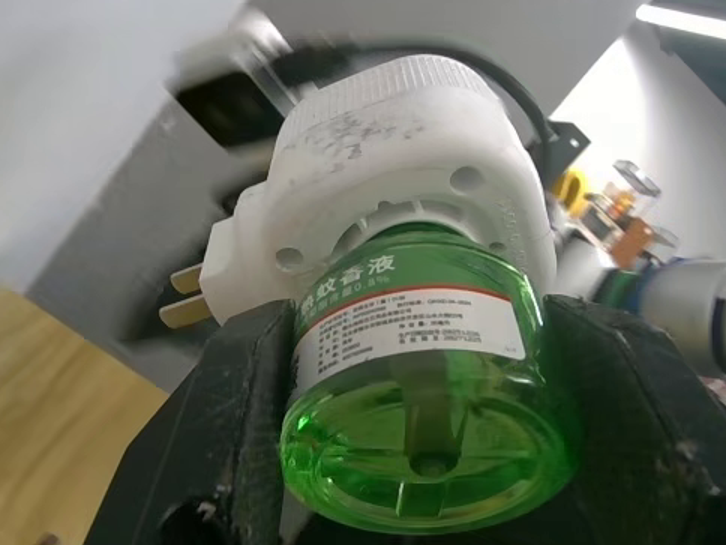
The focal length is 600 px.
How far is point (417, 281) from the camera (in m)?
0.082
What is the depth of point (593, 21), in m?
0.777
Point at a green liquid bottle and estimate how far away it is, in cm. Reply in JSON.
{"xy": [429, 418], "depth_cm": 7.5}
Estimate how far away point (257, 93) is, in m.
0.192
